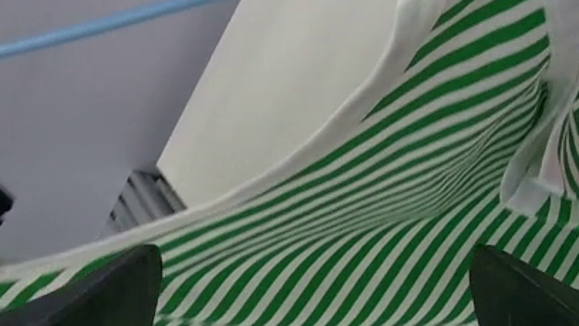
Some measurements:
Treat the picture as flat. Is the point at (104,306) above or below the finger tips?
The point at (104,306) appears below the finger tips in the picture.
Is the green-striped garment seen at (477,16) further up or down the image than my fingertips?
In the image, the green-striped garment seen at (477,16) appears further up.
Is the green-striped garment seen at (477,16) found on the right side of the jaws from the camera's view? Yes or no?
Yes
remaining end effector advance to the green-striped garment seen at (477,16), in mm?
It's 53 mm.
